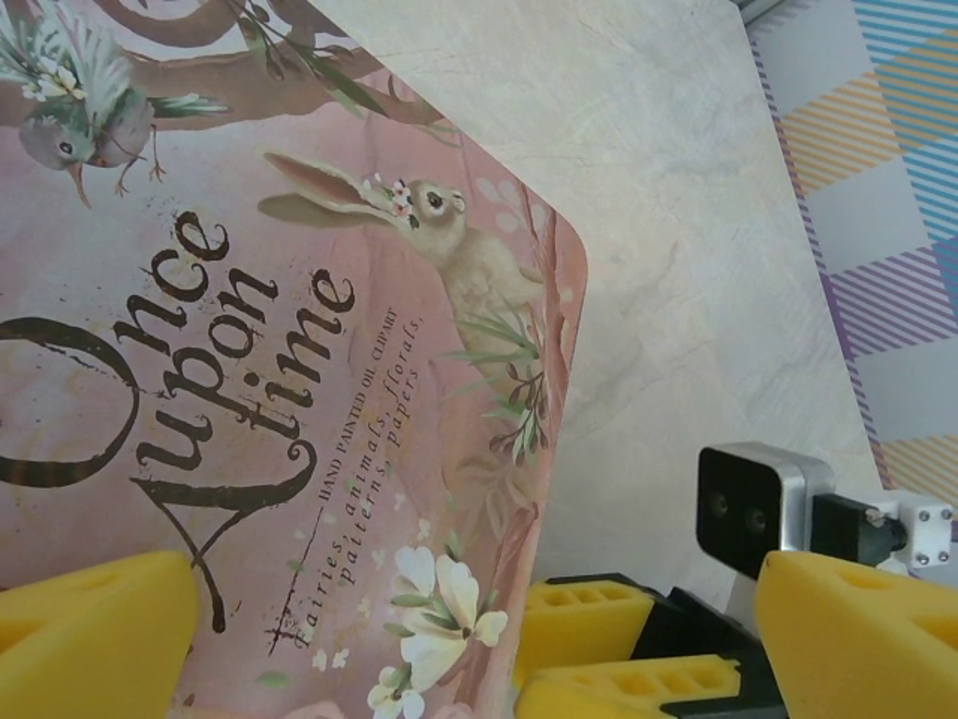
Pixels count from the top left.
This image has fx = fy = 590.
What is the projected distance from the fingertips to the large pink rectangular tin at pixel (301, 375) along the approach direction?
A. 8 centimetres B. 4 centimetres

B.

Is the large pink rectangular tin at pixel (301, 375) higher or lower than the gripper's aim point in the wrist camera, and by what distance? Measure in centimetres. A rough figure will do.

2 centimetres up

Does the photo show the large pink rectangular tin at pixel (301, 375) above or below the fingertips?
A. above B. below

A.

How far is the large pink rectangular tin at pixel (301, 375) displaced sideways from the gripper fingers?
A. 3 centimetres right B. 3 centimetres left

B.

